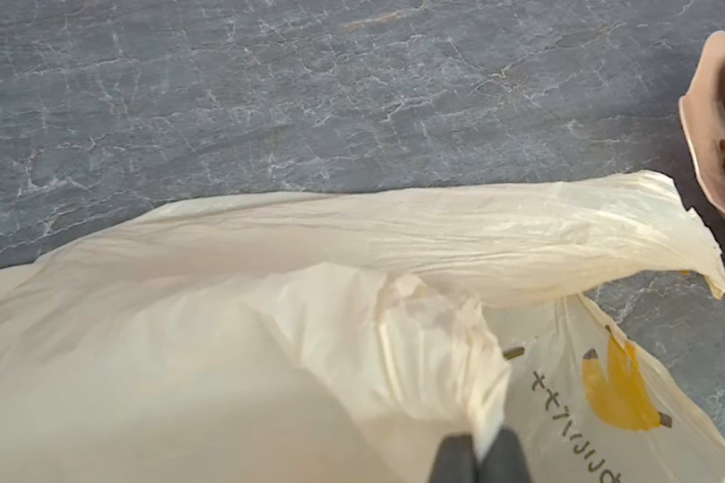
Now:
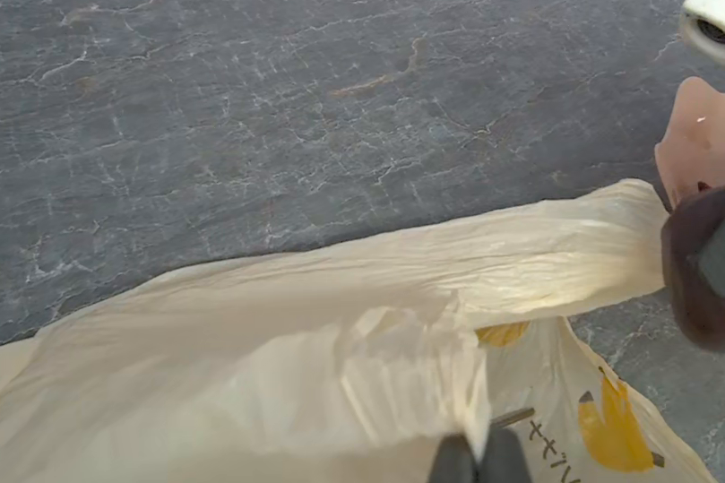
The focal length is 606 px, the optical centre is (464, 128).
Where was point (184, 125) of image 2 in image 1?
[186, 47]
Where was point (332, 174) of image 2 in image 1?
[339, 107]
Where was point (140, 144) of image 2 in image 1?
[140, 64]
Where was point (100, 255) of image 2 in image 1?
[96, 174]
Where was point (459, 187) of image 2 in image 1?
[470, 130]
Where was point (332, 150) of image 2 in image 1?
[341, 83]
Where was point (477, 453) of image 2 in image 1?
on the gripper
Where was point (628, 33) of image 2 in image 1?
out of view
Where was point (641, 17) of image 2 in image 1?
out of view
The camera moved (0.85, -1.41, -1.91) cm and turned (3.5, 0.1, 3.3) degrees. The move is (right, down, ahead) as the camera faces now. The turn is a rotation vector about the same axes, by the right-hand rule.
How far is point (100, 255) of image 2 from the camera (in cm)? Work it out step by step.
Same point in image 1: (96, 174)
Lens distortion: small, but non-square pixels can throw off triangulation
Estimated depth ≈ 38.5 cm
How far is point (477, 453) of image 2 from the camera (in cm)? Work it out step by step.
Same point in image 1: it moves with the camera, so can't triangulate
Estimated depth ≈ 8.8 cm
